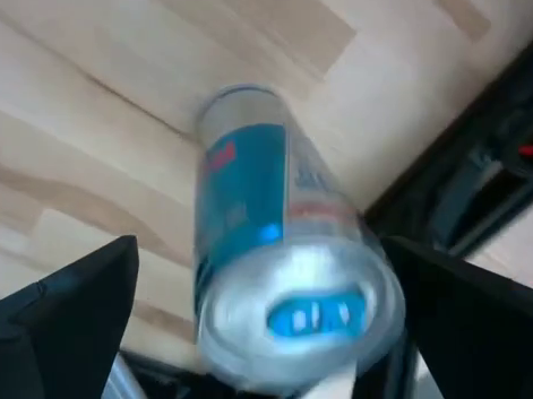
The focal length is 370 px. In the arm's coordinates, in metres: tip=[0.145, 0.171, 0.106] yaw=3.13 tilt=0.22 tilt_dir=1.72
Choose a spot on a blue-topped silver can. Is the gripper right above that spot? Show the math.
Blue-topped silver can: pixel (299, 297)
Going straight down, the gripper lands at: (270, 255)
Offset right in the picture ≈ 0.004 m
Offset up in the picture ≈ 0.006 m (measured in the arm's xy plane; from this camera angle, the point appears below the landing spot)
Picture right, in the arm's axes = (cos(yaw), sin(yaw)) = (cos(3.13), sin(3.13)) = (-1.000, 0.012)
Picture up, in the arm's axes = (-sin(yaw), cos(yaw)) = (-0.012, -1.000)
Move = offset right × picture right + offset up × picture up = 0.004 × (-1.000, 0.012) + 0.006 × (-0.012, -1.000) = (-0.004, -0.006) m
New position = tip + move = (0.145, 0.171) + (-0.004, -0.006) = (0.141, 0.165) m
Distance to move = √((-0.004)² + (-0.006)²) = 0.007 m
Lined up (within 0.02 m)? 0.007 < 0.02, so yes
